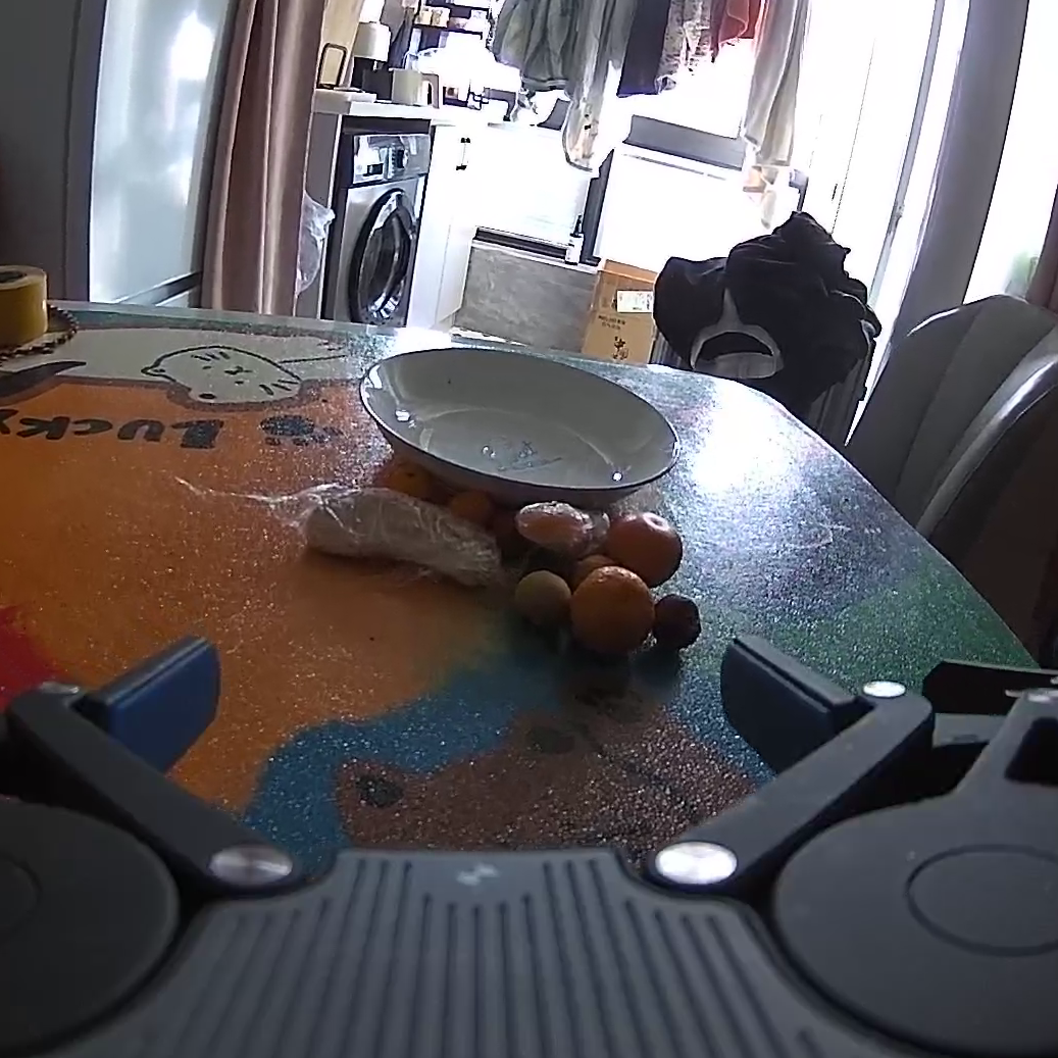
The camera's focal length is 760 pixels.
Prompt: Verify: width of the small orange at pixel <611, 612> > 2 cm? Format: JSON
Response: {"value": true}

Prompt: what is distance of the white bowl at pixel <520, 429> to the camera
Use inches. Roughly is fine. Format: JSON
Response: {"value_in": 21}

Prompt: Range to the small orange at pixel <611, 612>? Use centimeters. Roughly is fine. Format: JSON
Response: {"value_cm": 33}

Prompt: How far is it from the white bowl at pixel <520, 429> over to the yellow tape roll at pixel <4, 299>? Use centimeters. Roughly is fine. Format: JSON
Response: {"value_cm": 43}

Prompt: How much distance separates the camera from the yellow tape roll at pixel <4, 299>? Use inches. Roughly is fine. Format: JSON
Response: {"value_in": 21}

